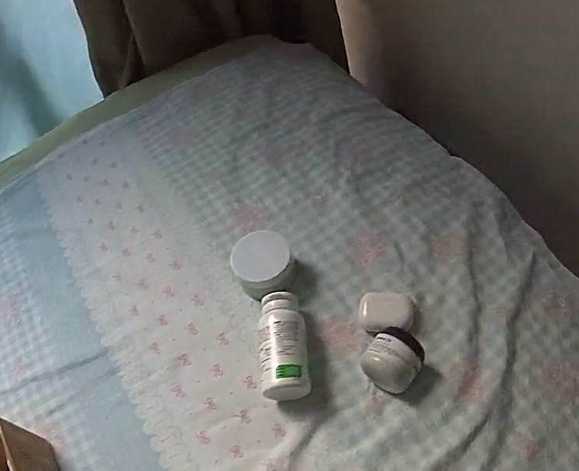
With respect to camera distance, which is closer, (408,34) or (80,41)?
(408,34)

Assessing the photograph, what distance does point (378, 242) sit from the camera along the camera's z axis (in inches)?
22.19

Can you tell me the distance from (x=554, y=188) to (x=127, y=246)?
2.076 ft

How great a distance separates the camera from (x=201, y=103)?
0.770m

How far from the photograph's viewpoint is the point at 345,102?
738 mm

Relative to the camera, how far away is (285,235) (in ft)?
1.944

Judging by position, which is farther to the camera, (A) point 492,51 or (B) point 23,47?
(B) point 23,47

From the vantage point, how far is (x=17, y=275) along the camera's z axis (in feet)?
2.054

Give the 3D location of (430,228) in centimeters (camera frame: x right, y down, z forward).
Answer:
(16.9, -1.3, 56.3)

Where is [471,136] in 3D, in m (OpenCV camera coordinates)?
(0.320, -0.188, 0.800)

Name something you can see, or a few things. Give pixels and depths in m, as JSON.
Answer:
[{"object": "white pill bottle", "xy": [282, 350], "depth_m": 0.460}, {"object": "small white case", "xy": [385, 310], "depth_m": 0.498}, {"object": "small grey jar", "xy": [391, 358], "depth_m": 0.433}, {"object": "open cardboard box", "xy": [37, 441], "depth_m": 0.448}, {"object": "white lid", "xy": [265, 263], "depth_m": 0.527}]

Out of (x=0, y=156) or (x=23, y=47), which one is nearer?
(x=23, y=47)

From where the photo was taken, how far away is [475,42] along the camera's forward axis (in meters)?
0.669

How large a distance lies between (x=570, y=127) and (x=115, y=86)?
32.34 inches

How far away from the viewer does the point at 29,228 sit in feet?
2.222

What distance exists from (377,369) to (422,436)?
81mm

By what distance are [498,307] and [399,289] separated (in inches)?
4.49

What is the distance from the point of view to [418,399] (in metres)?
0.447
